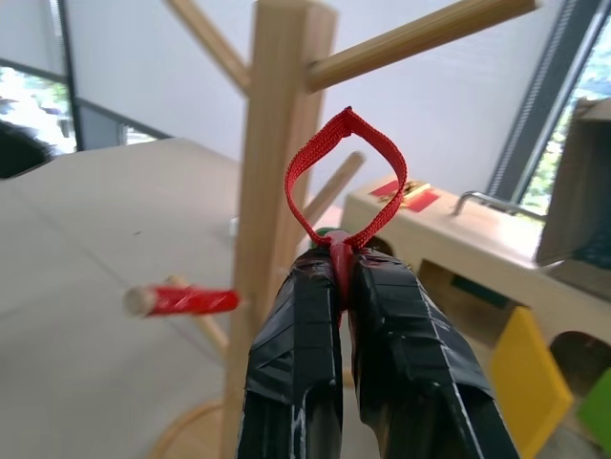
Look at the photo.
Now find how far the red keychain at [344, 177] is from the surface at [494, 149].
19.9 inches
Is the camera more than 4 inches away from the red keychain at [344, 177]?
yep
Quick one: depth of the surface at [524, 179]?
23.0 inches
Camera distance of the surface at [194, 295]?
5.6 inches
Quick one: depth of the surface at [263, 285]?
6.6 inches
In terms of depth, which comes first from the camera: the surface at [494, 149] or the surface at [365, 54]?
the surface at [365, 54]
